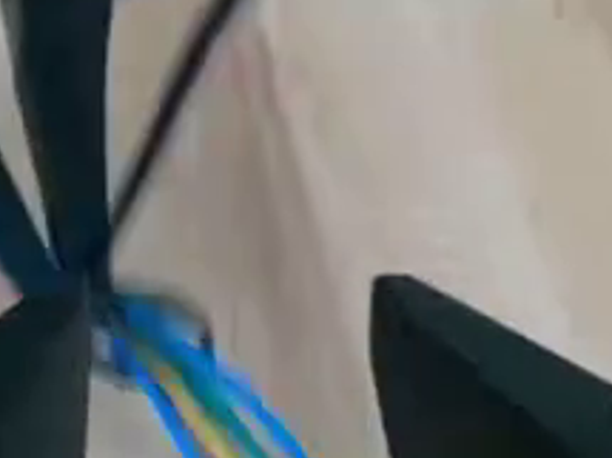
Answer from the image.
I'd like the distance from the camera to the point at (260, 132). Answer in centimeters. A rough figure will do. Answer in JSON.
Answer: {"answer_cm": 22}
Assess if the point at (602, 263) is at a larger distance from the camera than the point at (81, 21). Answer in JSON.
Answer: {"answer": true}
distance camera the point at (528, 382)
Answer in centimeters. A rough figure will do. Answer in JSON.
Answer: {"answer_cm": 8}
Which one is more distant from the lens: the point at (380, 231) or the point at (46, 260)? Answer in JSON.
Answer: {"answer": "point at (380, 231)"}
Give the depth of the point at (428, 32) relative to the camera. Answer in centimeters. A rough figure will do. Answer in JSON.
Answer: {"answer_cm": 25}
